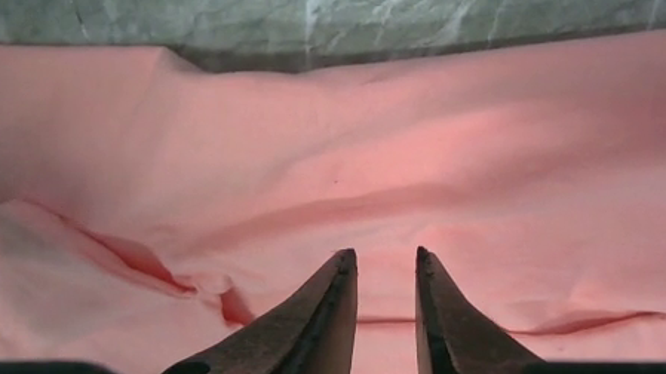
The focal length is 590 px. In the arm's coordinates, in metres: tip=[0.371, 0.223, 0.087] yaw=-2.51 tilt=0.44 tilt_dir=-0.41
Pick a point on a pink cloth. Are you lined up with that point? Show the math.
Pink cloth: at (141, 199)
Where the gripper would land: (438, 154)
Offset right in the image ~ -0.123 m
Offset up in the image ~ -0.029 m
Image right, in the arm's axes = (cos(yaw), sin(yaw)) = (cos(-2.51), sin(-2.51)) = (-0.807, -0.590)
Image up, in the arm's axes = (-sin(yaw), cos(yaw)) = (0.590, -0.807)
Move = offset right * image right + offset up * image up = -0.123 * (-0.807, -0.590) + (-0.029) * (0.590, -0.807) = (0.082, 0.096) m
Goal = tip + move = (0.371, 0.223) + (0.082, 0.096) = (0.453, 0.319) m
Distance to move = sqrt(0.082**2 + 0.096**2) = 0.126 m
Lined up (within 0.02 m)? 0.126 >= 0.02, so no
